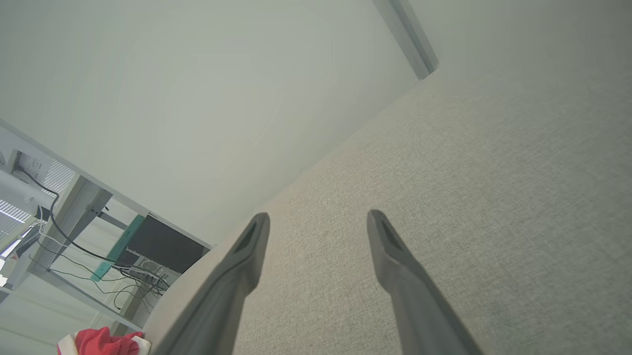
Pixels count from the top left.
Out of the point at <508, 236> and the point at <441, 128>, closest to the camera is the point at <508, 236>.
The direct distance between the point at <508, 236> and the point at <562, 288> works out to 4.1 centimeters.
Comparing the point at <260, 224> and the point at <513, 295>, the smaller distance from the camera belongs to the point at <260, 224>.
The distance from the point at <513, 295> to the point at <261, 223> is 15.7 centimeters.
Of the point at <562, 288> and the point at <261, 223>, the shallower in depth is the point at <261, 223>.
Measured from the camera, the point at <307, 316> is 24.0 centimeters away.
